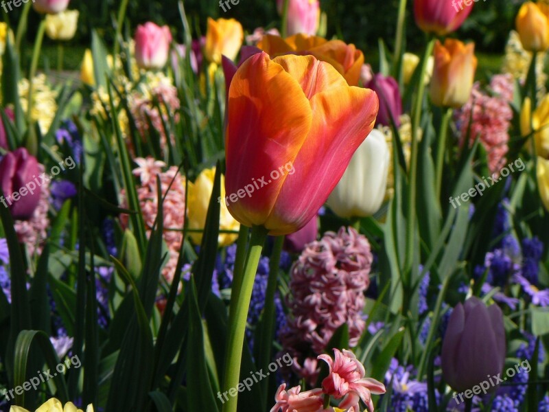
[request] Compute the norm of the vector from the purple tulip at (473,345) to the closed tulip at (289,139). Use millimetres. Tell me briefly.
[reply] I'd say 204 millimeters.
[request] Please tell me how long the tulip petal at (262,134) is. Use millimetres. Tell me briefly.
[reply] Roughly 73 millimeters.
[request] How wide should I open the fingers to get around the tulip petal at (262,134) in millimetres? Tell me briefly.
[reply] About 33 millimeters across.
[request] Determine whether the closed tulip at (289,139) or the purple tulip at (473,345) is closer to the camera. Tell me briefly.
[reply] The closed tulip, it seems.
[request] The purple tulip at (473,345) — how long is it in millimetres? Tell me briefly.
[reply] Around 51 millimeters, longest side.
[request] Do you know how wide the purple tulip at (473,345) is in millimetres? Tell me briefly.
[reply] Probably around 35 millimeters.
[request] Can I get the width of the closed tulip at (289,139) in millimetres? Tell me briefly.
[reply] Approximately 56 millimeters.
